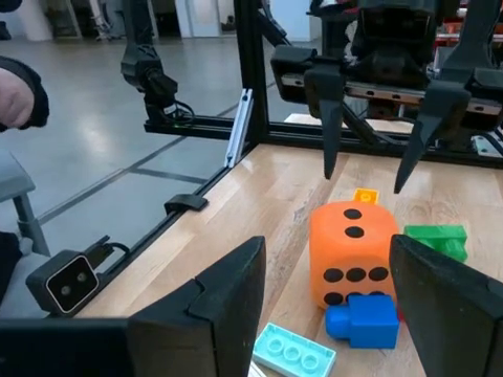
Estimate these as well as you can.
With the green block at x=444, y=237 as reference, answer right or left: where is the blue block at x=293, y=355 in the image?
left

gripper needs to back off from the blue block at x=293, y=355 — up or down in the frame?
up

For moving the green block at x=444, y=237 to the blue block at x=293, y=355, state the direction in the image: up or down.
down

